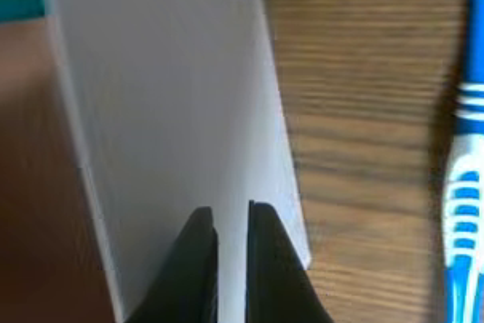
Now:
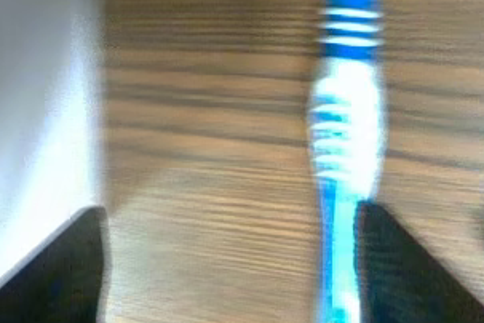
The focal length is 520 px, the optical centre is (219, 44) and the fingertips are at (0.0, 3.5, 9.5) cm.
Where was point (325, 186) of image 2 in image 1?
[459, 263]
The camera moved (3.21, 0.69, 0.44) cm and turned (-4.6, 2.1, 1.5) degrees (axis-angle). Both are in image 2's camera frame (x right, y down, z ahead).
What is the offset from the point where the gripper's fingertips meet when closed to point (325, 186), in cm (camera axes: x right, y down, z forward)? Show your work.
Match in image 1: (459, 263)
Lens distortion: small
Without the rotation = (459, 263) rotated by (4.6, -2.1, -1.5) degrees = (435, 207)
Disparity in x = 435 - 325 = 110 px
Pixels from centre = 435 - 219 = 216 px
Depth = (focal length * move right - pixels from centre * move ahead) / disparity = (520 * 3.21 - 216 * 0.44) / 110 = (1669.2 - 95.04) / 110 = 1574.16 / 110 = 14.3 cm
Right of the camera = (x - centre x) * depth / focal length = (325 - 219) * 14.3 / 520 = 2.9 cm
Down from the camera = (y - centre y) * depth / focal length = (186 - 44) * 14.3 / 520 = 3.9 cm
Offset = (right, down, depth) - fingertips = (2.9, 3.9, 14.3) - (0.0, 3.5, 9.5) = (2.9, 0.4, 4.8) cm
Between the fingers? no
